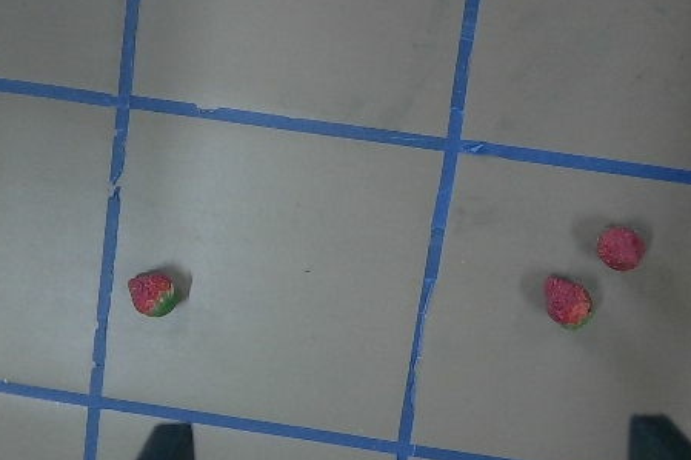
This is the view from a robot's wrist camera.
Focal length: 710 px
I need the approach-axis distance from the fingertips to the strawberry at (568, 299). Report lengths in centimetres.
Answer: Around 33.8 centimetres forward.
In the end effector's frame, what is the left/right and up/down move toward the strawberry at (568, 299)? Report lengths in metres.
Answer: Shift 0.136 metres right and 0.062 metres down.
